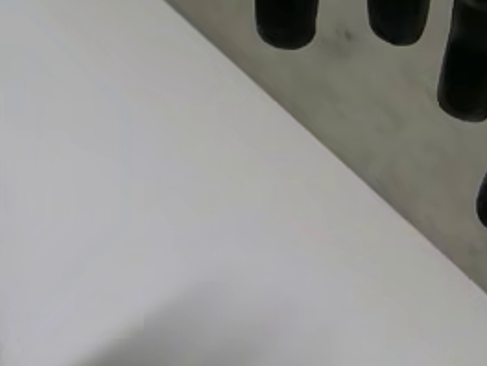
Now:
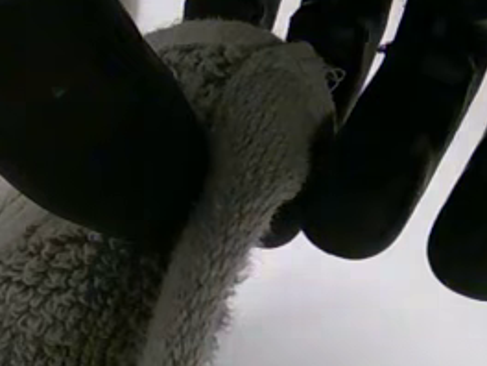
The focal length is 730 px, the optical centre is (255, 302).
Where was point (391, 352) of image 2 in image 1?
out of view
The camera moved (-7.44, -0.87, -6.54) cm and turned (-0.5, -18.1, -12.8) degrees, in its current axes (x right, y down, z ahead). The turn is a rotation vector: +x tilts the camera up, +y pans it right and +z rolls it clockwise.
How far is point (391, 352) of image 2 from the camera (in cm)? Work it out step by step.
Match in image 1: out of view, so can't triangulate
Estimated depth: about 34.4 cm
